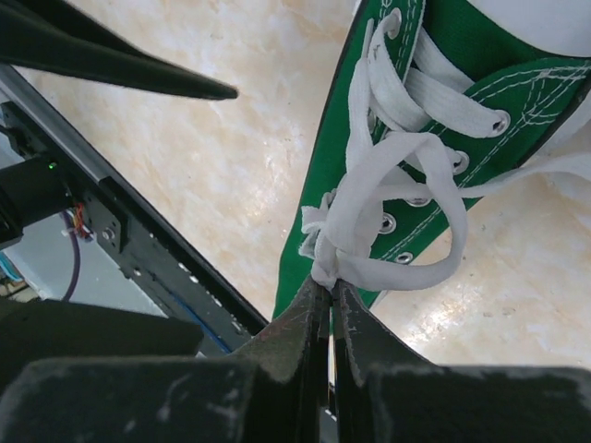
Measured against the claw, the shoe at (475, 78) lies right.
